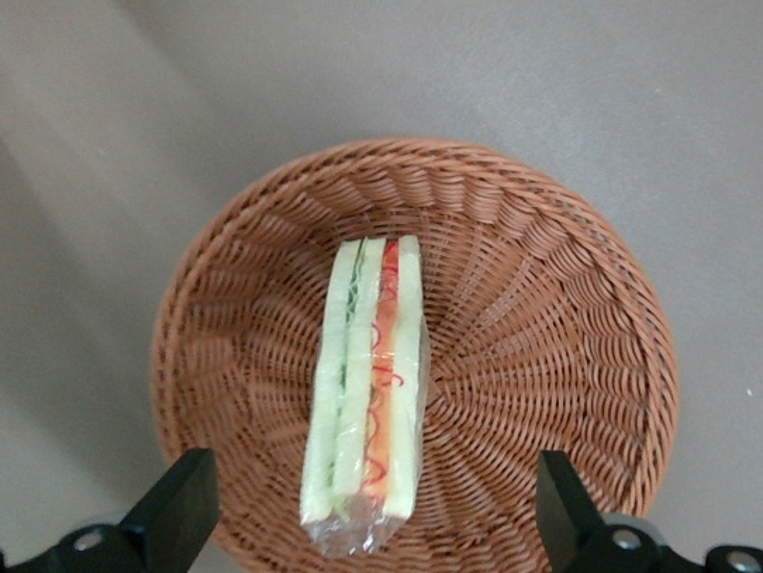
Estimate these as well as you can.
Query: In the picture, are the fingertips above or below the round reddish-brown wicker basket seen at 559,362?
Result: below
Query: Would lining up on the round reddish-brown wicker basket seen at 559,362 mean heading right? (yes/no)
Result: yes
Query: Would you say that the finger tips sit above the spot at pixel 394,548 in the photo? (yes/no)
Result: yes
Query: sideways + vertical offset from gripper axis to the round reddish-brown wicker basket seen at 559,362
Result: right by 9.6 centimeters and down by 2.3 centimeters
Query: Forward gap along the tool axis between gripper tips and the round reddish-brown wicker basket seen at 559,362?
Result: 16.5 centimeters
